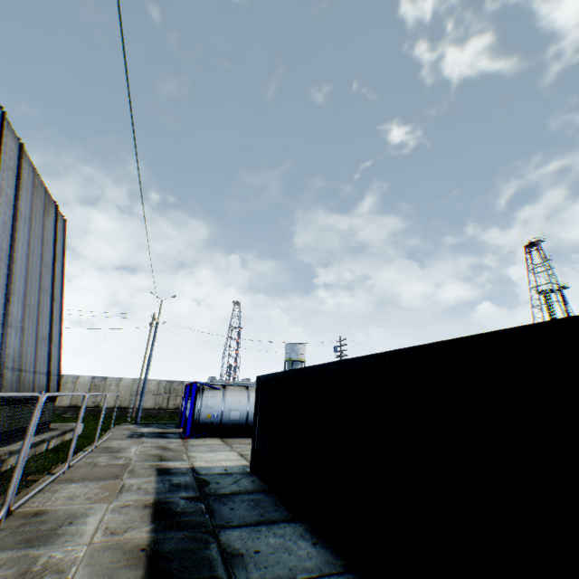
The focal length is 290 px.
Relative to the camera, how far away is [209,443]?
47.5 ft

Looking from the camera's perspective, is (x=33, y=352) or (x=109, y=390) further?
(x=109, y=390)

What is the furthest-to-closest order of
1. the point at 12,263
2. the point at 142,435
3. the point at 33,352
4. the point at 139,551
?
the point at 142,435 → the point at 33,352 → the point at 12,263 → the point at 139,551

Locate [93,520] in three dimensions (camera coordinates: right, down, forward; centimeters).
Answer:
(-365, 431, 540)

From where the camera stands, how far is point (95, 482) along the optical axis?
7.63 meters

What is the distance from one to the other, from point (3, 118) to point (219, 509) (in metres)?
14.3

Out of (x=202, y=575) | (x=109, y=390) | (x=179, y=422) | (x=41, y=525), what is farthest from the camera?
(x=109, y=390)

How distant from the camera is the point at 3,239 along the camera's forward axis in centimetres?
978

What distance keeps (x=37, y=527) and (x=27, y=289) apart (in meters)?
9.64

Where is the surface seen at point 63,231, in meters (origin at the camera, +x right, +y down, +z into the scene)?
(-12.67, -3.28, 16.25)

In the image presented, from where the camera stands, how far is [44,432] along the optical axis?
12.1 meters

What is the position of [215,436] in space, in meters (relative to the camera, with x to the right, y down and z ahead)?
(-4.36, 8.70, 17.12)

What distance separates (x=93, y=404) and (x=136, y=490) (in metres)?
26.6

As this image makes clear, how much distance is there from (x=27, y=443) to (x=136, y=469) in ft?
14.8

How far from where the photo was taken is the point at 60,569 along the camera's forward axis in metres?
3.89

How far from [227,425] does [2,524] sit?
12.4 m

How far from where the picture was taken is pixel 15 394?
469 cm

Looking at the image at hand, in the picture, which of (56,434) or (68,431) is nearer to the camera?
(56,434)

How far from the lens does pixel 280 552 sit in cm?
456

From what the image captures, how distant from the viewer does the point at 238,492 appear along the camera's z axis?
7.31m

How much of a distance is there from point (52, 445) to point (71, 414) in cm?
1941

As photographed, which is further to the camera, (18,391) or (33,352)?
(33,352)

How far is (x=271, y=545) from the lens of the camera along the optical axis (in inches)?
188
